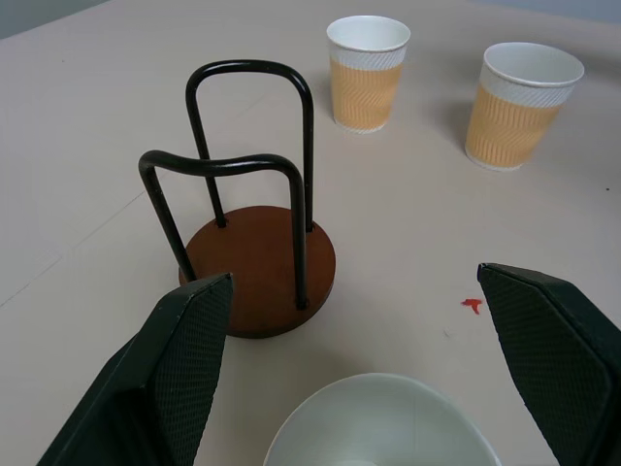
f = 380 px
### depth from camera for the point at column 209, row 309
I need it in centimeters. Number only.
8.7

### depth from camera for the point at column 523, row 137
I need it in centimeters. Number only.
30.1

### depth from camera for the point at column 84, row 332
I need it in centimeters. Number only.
23.8

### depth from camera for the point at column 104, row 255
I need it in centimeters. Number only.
27.5

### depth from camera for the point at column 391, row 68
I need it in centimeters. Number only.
32.3

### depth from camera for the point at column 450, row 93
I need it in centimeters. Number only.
41.5

